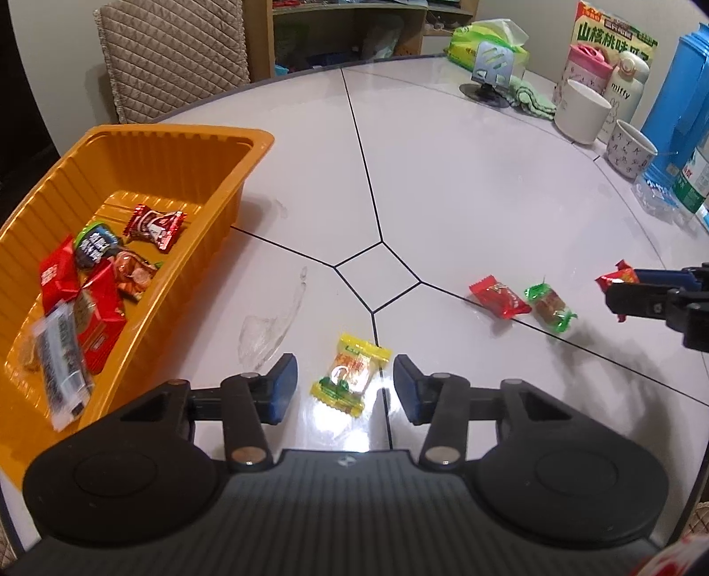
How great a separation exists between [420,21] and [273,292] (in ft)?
3.945

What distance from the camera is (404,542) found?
1.50 inches

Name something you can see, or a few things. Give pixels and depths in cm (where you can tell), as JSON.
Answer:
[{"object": "yellow-wrapped candy", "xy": [350, 379], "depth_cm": 17.7}, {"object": "red candy", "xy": [500, 298], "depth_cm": 20.6}, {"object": "green-wrapped candy", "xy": [551, 307], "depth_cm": 20.5}, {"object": "orange ribbed tray", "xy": [248, 146], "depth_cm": 21.7}, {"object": "blue jug", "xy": [678, 89]}]

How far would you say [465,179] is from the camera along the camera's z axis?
30.7 centimetres

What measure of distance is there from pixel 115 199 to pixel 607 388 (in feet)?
1.546

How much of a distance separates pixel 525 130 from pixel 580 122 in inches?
4.12

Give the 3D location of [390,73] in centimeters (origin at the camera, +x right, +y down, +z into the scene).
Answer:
(7.3, -34.4, 47.0)

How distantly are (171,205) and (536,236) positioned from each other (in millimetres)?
334

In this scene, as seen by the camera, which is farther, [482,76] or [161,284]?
[482,76]

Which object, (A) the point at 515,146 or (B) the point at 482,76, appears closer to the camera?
(A) the point at 515,146

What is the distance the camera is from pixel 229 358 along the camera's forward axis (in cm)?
19.3

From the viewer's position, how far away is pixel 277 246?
24.5cm

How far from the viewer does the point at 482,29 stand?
467mm

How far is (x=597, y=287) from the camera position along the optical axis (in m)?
0.240

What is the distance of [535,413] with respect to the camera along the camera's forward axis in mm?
77

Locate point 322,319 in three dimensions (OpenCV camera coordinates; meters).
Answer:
(-0.016, 0.025, 0.212)

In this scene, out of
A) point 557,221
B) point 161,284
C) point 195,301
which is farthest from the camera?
point 557,221

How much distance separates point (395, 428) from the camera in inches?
6.88
